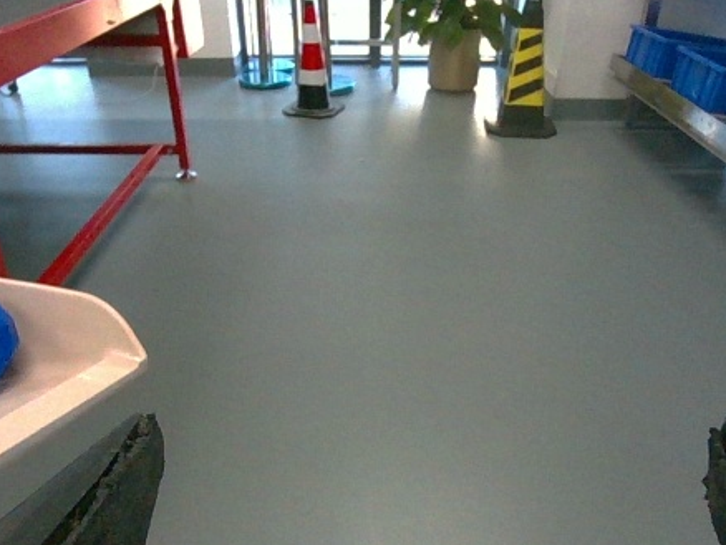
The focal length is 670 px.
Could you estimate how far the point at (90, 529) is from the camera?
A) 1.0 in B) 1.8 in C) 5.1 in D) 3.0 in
D
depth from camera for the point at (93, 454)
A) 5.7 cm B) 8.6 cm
B
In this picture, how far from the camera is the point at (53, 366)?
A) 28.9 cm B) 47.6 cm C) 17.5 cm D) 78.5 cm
A
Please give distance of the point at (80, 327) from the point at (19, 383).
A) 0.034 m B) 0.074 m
A
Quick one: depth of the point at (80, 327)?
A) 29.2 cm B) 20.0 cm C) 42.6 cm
A
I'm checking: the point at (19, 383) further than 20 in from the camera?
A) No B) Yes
A
